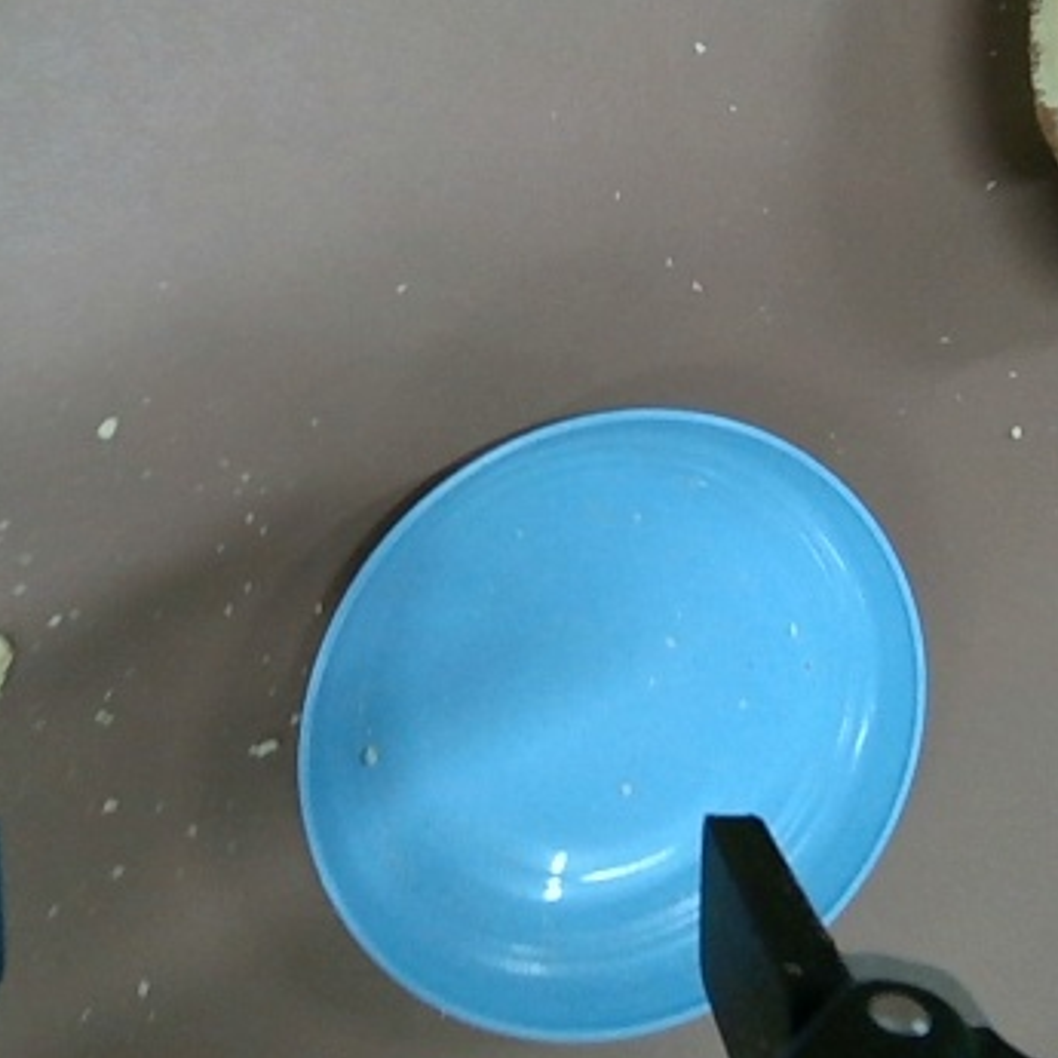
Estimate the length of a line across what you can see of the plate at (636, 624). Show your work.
True size ≈ 19.8 cm
Opposite edges: (340, 918), (876, 523)
Size in the image = √((876 - 340)² + (918 - 523)²) = 666 px
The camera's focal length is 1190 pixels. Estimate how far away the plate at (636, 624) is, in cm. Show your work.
Distance = focal length × true size / size in the image = 1190 × 19.8 / 666 = 35.4 cm
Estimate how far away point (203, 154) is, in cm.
32.9
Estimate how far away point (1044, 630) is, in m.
0.409
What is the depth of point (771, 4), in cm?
35.8
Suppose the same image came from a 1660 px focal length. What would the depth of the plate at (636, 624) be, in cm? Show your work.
Distance = focal length × true size / size in the image = 1660 × 19.8 / 666 = 49.4 cm
